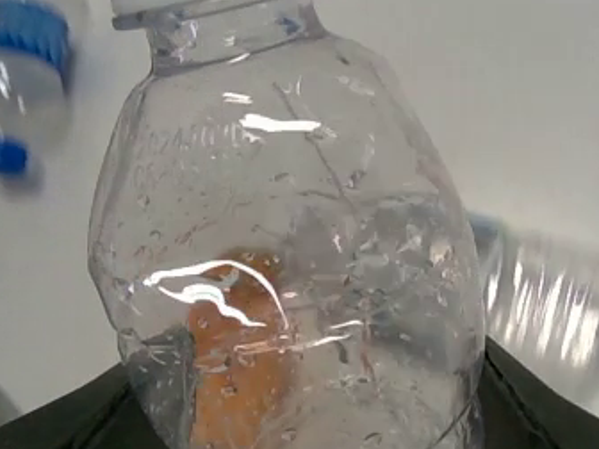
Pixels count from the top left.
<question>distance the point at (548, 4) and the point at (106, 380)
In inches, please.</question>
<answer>15.8 inches</answer>
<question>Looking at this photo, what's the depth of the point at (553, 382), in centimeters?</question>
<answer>35.8 centimeters</answer>
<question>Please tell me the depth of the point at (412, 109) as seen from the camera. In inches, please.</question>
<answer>17.1 inches</answer>
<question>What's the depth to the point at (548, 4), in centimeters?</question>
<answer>43.0 centimeters</answer>
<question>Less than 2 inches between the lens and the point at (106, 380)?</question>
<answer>no</answer>
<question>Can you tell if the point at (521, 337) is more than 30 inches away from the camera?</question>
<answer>no</answer>
